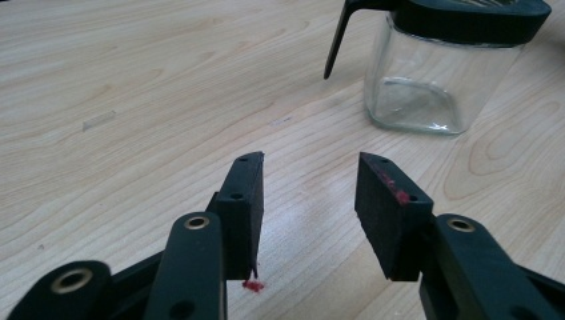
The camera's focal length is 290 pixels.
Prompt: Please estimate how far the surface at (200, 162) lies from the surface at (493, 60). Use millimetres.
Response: Approximately 175 mm.

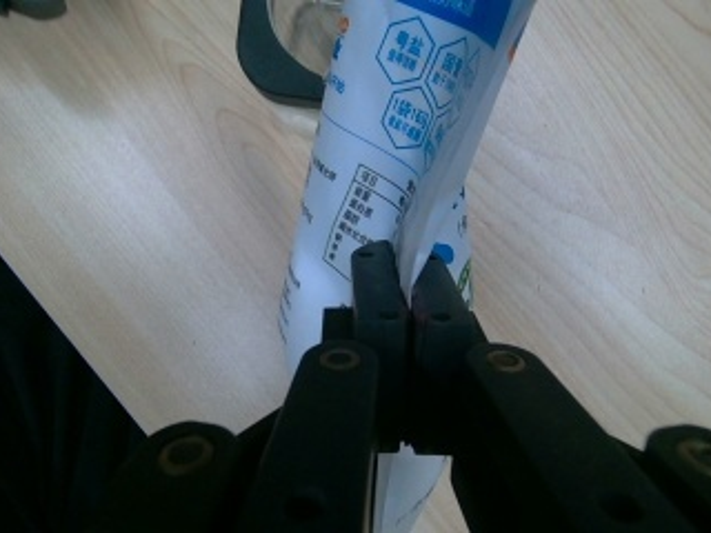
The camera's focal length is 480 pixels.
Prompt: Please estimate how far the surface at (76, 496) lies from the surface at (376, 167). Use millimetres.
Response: Approximately 291 mm.

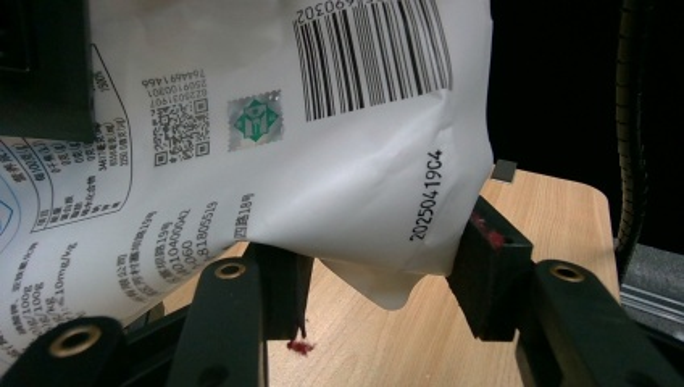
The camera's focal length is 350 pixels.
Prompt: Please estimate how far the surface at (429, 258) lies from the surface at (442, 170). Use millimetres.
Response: Approximately 22 mm.

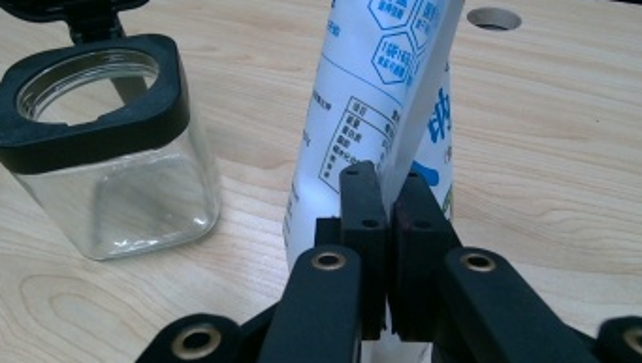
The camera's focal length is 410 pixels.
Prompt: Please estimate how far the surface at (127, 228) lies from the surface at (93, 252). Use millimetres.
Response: Approximately 24 mm.

